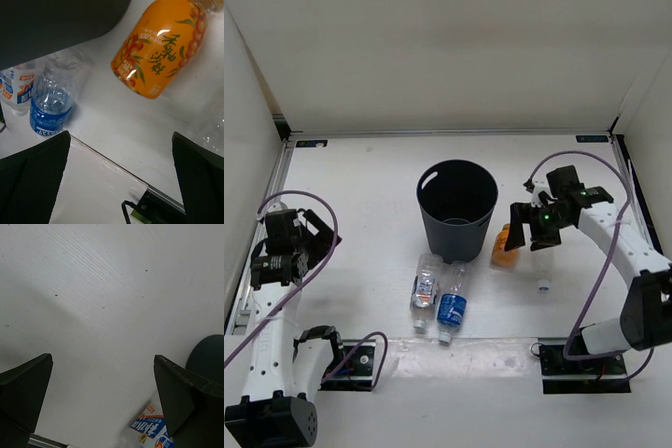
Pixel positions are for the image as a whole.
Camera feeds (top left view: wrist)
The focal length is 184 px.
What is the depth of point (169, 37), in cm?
14.8
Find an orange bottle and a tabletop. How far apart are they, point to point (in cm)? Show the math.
Orange bottle: pixel (161, 46), depth ≈ 15.2 cm
Tabletop: pixel (109, 156), depth ≈ 36.0 cm
Offset in the image plane ≈ 15.3 cm
Depth offset = 36.0 − 15.2 = 20.8 cm
Total distance = √(offset in the image plane² + depth offset²) = √(15.3² + 20.8²) = 25.8 cm
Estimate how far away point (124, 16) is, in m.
0.219
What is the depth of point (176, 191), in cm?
31.9
